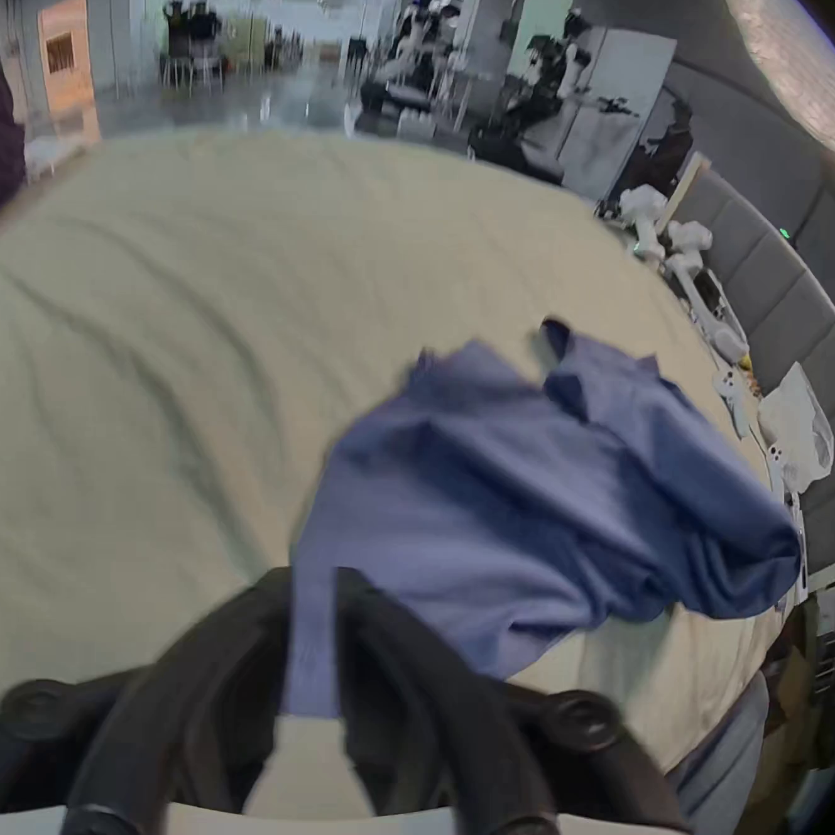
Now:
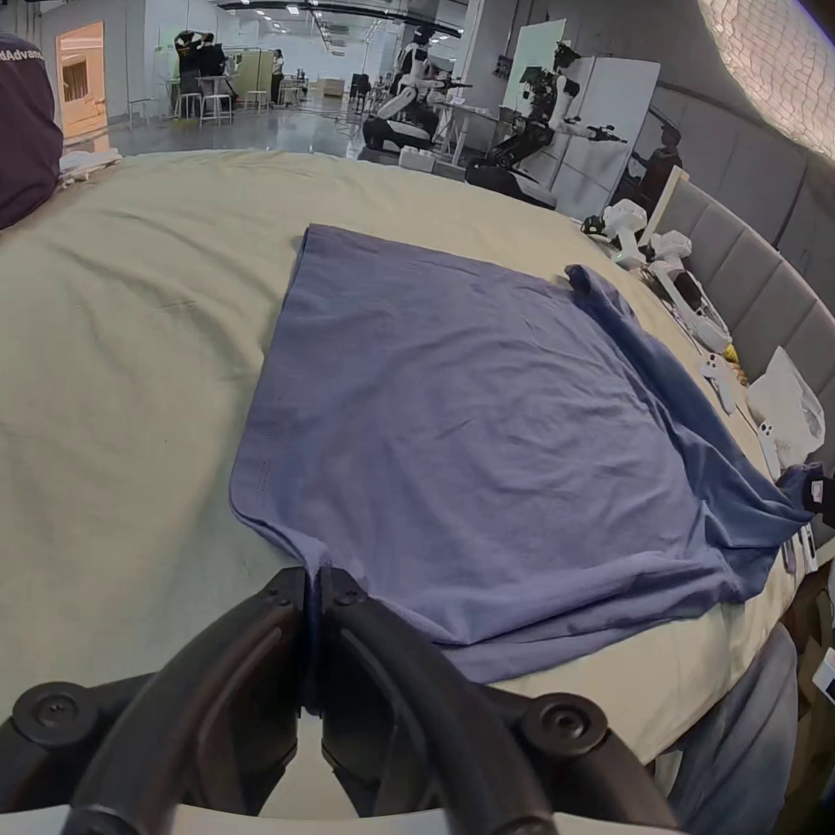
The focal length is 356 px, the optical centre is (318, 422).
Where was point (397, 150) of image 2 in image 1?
[396, 115]
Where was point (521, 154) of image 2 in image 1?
[528, 122]
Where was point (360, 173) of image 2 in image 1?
[351, 153]
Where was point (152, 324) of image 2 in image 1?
[100, 386]
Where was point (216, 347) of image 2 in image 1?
[169, 419]
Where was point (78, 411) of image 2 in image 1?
[31, 504]
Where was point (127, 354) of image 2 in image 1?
[75, 428]
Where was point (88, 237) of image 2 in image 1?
[43, 256]
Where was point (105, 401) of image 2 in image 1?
[56, 492]
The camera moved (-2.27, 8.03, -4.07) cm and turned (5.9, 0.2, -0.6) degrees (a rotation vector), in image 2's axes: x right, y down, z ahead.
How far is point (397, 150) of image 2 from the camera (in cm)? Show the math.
In image 1: (396, 115)
Lens distortion: too large to triangulate
Depth by eye ≈ 283.9 cm
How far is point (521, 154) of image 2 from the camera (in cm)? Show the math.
In image 1: (528, 122)
Lens distortion: too large to triangulate
Depth by eye ≈ 179.6 cm
